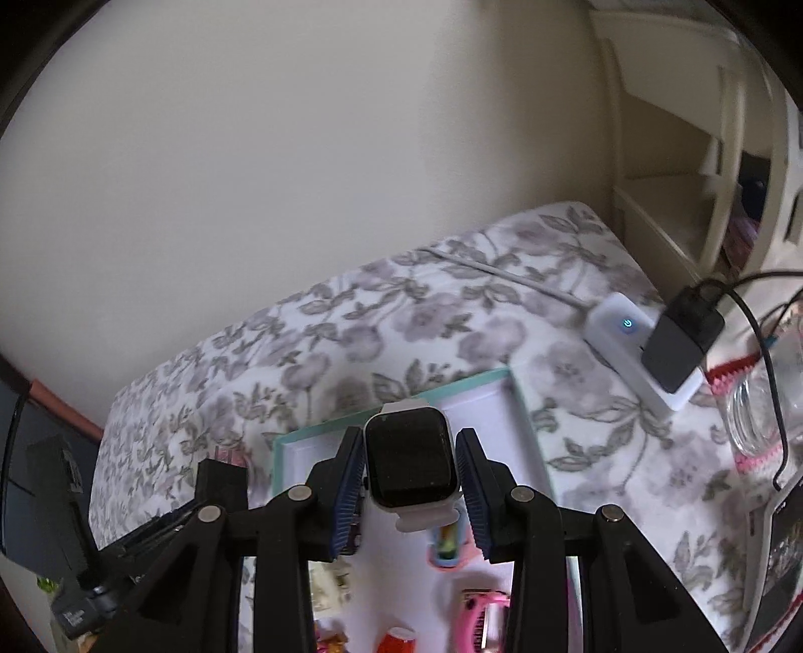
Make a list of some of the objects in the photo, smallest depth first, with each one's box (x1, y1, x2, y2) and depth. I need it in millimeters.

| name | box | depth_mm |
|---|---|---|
| white tray | [274, 369, 550, 653] | 197 |
| white power strip | [584, 293, 704, 420] | 214 |

